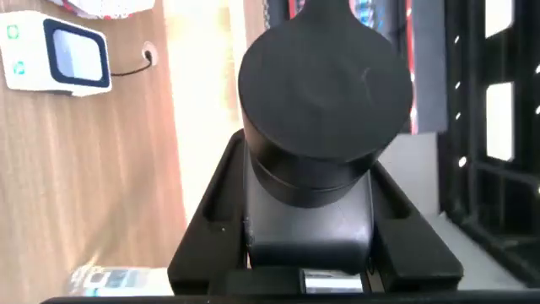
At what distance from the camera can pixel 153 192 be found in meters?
0.64

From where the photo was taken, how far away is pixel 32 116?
39.2 centimetres

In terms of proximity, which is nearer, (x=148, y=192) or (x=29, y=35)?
(x=29, y=35)

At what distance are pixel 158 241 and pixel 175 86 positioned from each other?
1.243 ft

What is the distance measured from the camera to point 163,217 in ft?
2.22

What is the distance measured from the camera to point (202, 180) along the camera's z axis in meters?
0.71

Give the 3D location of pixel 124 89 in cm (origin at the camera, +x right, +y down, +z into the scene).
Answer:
(-29.8, -12.4, 56.3)

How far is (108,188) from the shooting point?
519 mm

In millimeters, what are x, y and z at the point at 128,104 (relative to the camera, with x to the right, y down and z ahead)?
(-295, -94, 574)

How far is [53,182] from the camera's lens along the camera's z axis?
0.42m

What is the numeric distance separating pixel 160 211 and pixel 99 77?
0.35 meters

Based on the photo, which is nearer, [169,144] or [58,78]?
[58,78]

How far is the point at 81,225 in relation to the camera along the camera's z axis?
1.529ft

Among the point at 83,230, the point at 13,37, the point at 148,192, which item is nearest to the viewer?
the point at 13,37

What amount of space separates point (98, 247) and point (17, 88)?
294 mm

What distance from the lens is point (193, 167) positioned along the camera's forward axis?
0.70 meters

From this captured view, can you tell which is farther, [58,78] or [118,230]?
[118,230]

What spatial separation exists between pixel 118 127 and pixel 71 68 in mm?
173

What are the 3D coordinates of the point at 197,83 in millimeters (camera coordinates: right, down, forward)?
(-177, -162, 673)

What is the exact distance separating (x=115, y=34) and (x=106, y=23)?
0.02 meters

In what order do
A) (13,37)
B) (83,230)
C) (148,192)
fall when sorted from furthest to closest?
(148,192), (83,230), (13,37)

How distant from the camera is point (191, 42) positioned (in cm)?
66.8

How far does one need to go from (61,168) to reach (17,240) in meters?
0.11
